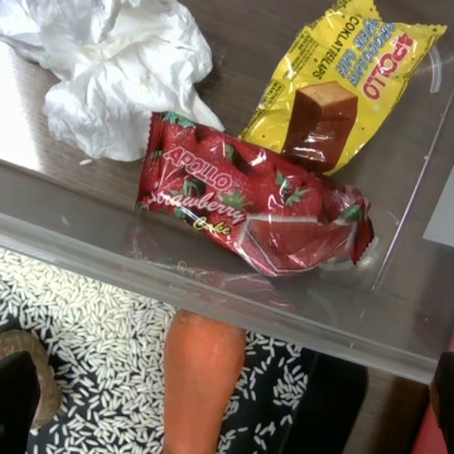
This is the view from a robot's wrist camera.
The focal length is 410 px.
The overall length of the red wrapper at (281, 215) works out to 10.7 cm.
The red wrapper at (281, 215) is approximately 4.9 cm in width.
